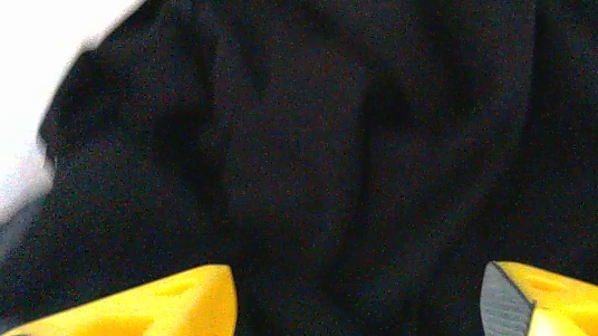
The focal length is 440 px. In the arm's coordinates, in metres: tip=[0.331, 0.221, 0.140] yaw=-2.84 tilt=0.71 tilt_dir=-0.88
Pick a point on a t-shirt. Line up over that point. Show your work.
T-shirt: at (391, 98)
Going straight down, the gripper lands at: (424, 250)
Offset right in the picture ≈ -0.011 m
Offset up in the picture ≈ 0.061 m
Picture right, in the arm's axes = (cos(yaw), sin(yaw)) = (cos(-2.84), sin(-2.84)) = (-0.955, -0.297)
Picture up, in the arm's axes = (-sin(yaw), cos(yaw)) = (0.297, -0.955)
Move = offset right * picture right + offset up * picture up = -0.011 * (-0.955, -0.297) + 0.061 * (0.297, -0.955) = (0.029, -0.055) m
Target = tip + move = (0.331, 0.221) + (0.029, -0.055) = (0.360, 0.166) m
Distance to move = sqrt(0.029^2 + (-0.055)^2) = 0.062 m
Already lined up (within 0.02 m)? 0.062 >= 0.02, so no
